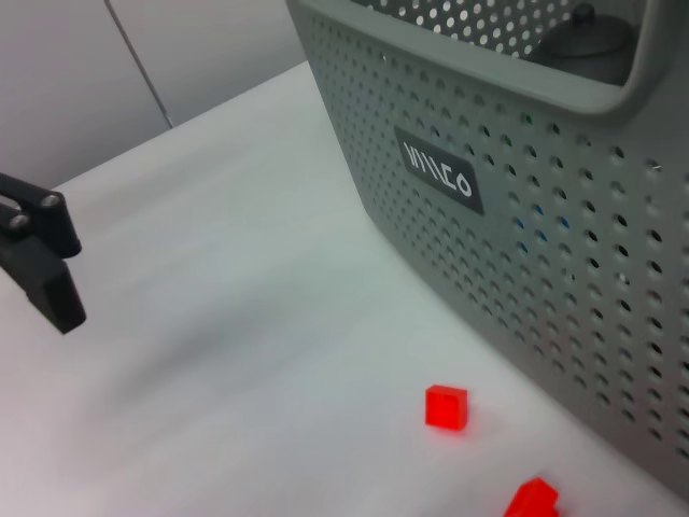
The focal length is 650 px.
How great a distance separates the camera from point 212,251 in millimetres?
446

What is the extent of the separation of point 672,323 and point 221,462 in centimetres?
21.2

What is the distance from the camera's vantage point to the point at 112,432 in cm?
34.3

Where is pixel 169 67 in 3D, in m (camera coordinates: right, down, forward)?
(-0.181, -0.195, 0.656)

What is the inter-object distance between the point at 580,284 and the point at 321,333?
0.178 m

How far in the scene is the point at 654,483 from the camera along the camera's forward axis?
0.239m

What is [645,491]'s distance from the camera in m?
0.237

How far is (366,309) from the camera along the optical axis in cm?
35.5

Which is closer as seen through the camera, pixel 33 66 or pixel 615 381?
pixel 615 381

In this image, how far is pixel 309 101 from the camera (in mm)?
582

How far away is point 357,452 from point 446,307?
0.298ft

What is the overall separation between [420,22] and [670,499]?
0.298m

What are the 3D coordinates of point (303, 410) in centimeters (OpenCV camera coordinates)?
(-2.3, 7.1, 31.5)

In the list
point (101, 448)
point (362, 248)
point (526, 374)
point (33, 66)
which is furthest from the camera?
point (33, 66)

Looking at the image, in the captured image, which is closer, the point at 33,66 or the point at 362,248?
the point at 362,248

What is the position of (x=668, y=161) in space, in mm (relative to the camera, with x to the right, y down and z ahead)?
(68, -22, 141)

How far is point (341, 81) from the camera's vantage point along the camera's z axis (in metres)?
0.297

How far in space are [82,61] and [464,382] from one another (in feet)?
1.673

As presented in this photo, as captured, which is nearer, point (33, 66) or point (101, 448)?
point (101, 448)

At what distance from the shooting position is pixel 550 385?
26.0 centimetres

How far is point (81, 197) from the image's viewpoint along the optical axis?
0.576 m

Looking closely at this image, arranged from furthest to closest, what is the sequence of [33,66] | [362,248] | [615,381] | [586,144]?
1. [33,66]
2. [362,248]
3. [615,381]
4. [586,144]

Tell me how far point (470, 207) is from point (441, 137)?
0.028 metres
